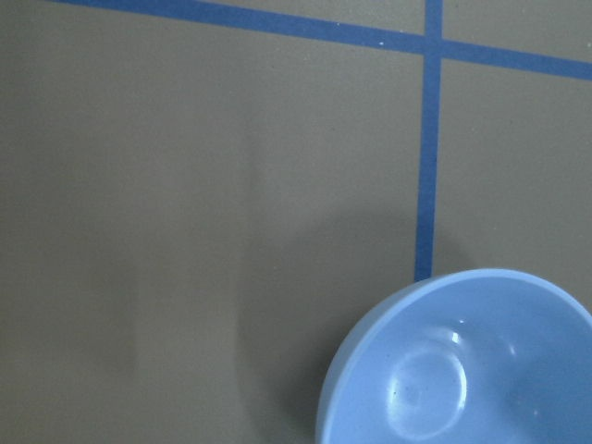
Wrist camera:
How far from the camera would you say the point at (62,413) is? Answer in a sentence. Looking through the camera, the point at (62,413) is about 18.4 cm away.
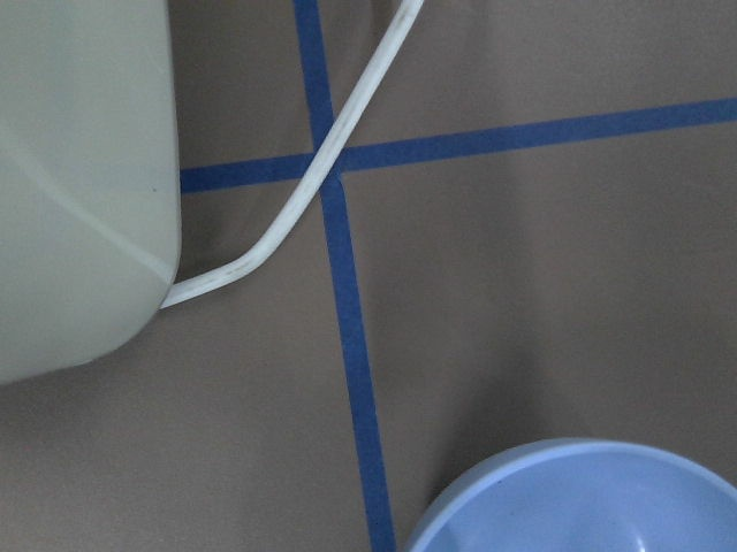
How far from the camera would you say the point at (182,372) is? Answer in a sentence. Looking through the camera, the point at (182,372) is about 21.5 cm away.
